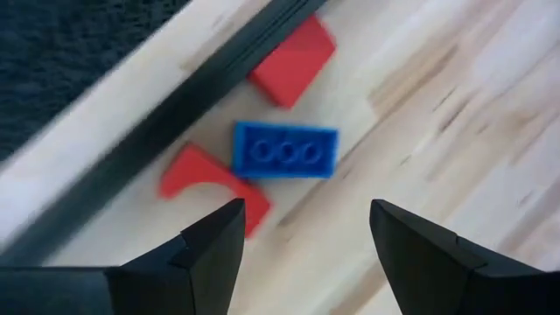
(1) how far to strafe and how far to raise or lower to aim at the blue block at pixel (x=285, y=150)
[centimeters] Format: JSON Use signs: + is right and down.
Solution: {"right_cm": -0.9, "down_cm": 0.0}
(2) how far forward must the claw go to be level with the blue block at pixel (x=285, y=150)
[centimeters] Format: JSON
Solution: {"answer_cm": 7.1}
